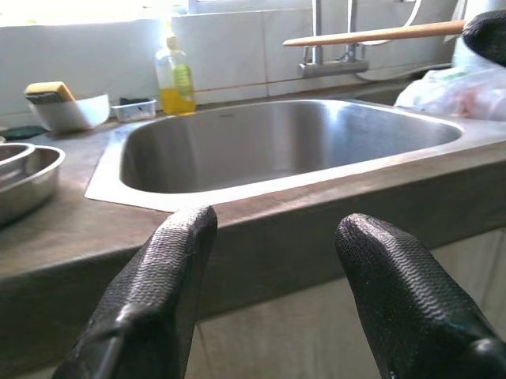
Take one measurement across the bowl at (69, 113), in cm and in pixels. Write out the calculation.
Physical size ≈ 5.3 cm
Edge pixels: (68, 101), (72, 131)
Size in pixels = √((72 - 68)² + (131 - 101)²) = 30 px
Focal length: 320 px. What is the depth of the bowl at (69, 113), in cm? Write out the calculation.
Distance from the camera = focal length · physical size / size in pixels = 320 · 5.3 / 30 = 56.5 cm
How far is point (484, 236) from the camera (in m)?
0.332
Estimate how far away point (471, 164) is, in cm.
27.1
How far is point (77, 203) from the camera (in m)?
0.274
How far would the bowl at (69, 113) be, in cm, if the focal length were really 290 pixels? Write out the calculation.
Distance from the camera = focal length · physical size / size in pixels = 290 · 5.3 / 30 = 51.2 cm
